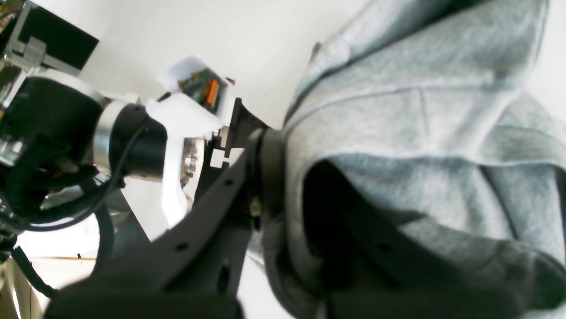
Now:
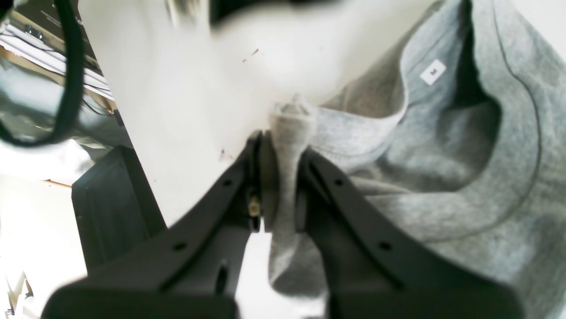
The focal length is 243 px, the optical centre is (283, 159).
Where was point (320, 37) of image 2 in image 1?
[261, 84]
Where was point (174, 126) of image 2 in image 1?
[160, 189]
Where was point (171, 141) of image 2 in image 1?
[160, 202]
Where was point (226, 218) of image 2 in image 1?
on the gripper
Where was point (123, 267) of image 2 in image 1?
on the gripper
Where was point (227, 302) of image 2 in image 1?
on the gripper
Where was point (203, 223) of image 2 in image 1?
on the gripper
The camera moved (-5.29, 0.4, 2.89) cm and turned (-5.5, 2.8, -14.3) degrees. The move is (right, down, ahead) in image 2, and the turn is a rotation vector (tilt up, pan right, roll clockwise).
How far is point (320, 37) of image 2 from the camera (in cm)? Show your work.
Match in image 1: (261, 84)
Lens distortion: small
With the camera's turn undone = (261, 84) rotated by (5.5, -2.8, 14.3) degrees = (271, 53)
Shift in x = 271 - 320 = -49 px
Pixels from centre = 271 - 283 = -12 px
Depth = (focal length · move right - pixels from centre · move ahead) / shift = (243 · (-5.29) - (-12) · 2.89) / (-49) = (-1285.47 - (-34.68)) / (-49) = -1250.79 / (-49) = 25.5 cm
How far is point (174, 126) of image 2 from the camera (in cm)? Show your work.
Match in image 1: (160, 189)
Lens distortion: small
With the camera's turn undone = (160, 189) rotated by (5.5, -2.8, 14.3) degrees = (144, 133)
Shift in x = 144 - 174 = -30 px
Pixels from centre = 144 - 283 = -139 px
Depth = (focal length · move right - pixels from centre · move ahead) / shift = (243 · (-5.29) - (-139) · 2.89) / (-30) = (-1285.47 - (-401.71)) / (-30) = -883.76 / (-30) = 29.5 cm
